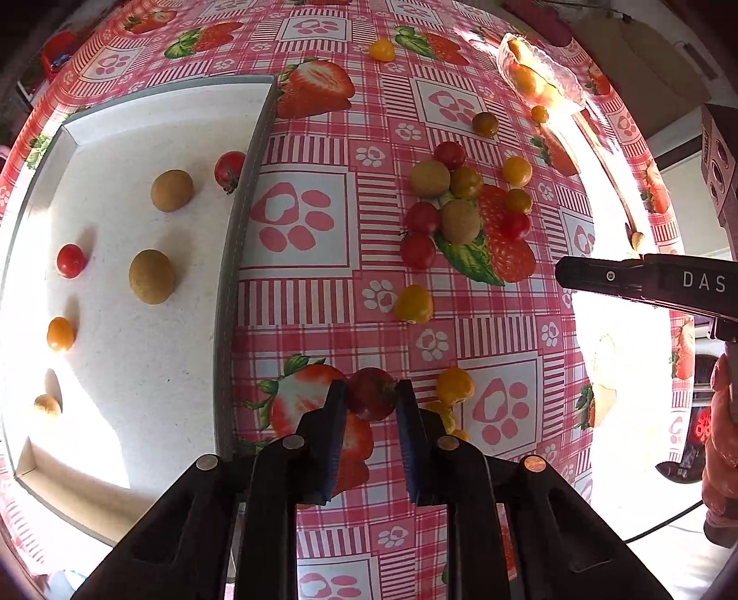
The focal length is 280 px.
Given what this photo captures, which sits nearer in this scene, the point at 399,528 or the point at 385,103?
the point at 399,528

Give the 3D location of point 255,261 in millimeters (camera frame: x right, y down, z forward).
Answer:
(-61, -28, 139)

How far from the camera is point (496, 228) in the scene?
0.582 ft

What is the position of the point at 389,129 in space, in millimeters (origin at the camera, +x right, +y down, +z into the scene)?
(12, -130, 169)

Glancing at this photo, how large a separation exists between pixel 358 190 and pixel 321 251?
4.5cm

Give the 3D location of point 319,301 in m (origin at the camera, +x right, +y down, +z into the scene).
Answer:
(-0.027, -0.007, 0.145)

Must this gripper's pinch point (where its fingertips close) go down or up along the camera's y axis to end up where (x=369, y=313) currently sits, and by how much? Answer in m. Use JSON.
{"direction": "up", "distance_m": 0.036}

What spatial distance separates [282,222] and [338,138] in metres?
0.072

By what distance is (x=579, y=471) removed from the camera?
0.174m

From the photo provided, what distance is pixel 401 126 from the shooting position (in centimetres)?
17.2

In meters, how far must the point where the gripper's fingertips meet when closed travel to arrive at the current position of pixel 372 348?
0.025

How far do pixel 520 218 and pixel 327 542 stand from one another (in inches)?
9.50

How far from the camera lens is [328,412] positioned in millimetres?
91

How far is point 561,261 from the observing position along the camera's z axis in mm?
136

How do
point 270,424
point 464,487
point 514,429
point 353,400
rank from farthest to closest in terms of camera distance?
point 514,429 > point 270,424 > point 353,400 > point 464,487

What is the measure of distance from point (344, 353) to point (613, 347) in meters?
0.250

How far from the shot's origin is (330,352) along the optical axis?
5.64 inches

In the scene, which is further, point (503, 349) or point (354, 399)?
point (503, 349)

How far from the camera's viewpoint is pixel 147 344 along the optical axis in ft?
0.384

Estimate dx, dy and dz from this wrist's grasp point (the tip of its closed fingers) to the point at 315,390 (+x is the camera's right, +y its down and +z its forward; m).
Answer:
(-0.028, 0.003, 0.009)

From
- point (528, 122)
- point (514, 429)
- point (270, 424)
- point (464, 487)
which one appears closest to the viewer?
point (464, 487)

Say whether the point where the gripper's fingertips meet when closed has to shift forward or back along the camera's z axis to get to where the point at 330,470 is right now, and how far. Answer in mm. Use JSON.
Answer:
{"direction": "back", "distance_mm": 62}

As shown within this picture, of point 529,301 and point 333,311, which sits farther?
point 529,301

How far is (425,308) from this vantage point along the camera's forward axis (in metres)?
0.141

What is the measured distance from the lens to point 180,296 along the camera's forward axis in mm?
125

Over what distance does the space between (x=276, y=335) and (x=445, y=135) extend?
184 mm

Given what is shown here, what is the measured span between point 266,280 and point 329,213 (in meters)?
0.051
